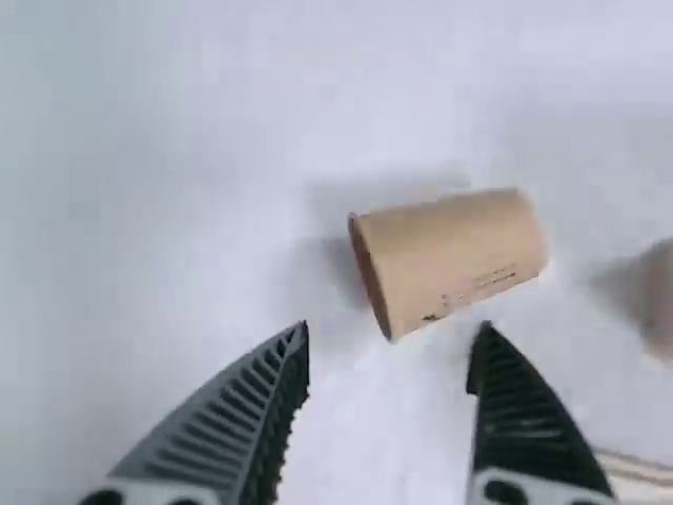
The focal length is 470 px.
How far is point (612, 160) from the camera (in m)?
0.292
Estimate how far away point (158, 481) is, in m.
0.080
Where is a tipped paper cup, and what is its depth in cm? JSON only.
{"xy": [447, 258], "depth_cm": 23.2}
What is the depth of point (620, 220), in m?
0.286
